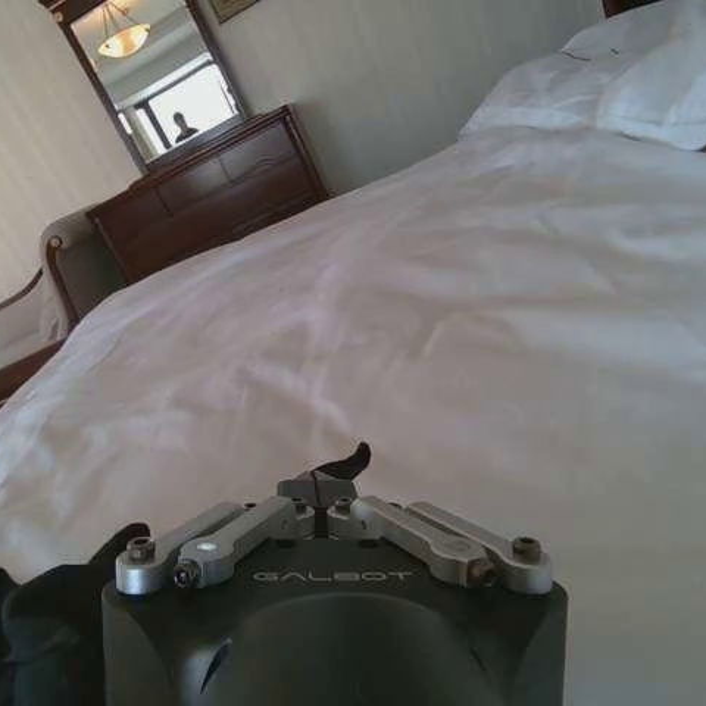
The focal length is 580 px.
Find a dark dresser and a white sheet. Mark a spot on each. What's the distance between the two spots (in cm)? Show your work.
Dark dresser: pixel (253, 177), depth ~ 282.4 cm
White sheet: pixel (524, 315), depth ~ 44.8 cm
Offset in the image plane ~ 92.0 cm
Depth offset = 282.4 - 44.8 = 237.6 cm
Total distance = sqrt(offset in the image plane**2 + depth offset**2) = sqrt(92.0**2 + 237.6**2) = 254.8 cm
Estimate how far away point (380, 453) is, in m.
0.391
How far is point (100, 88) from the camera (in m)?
3.089
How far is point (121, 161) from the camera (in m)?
3.307
